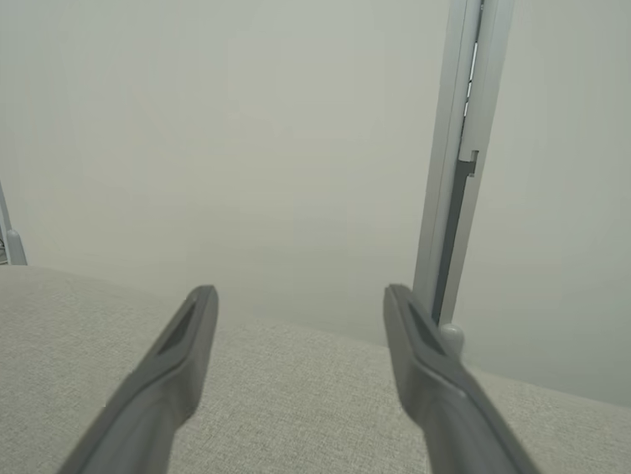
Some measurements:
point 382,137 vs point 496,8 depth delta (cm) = 9.0
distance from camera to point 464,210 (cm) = 59.0
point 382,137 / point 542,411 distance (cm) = 40.8
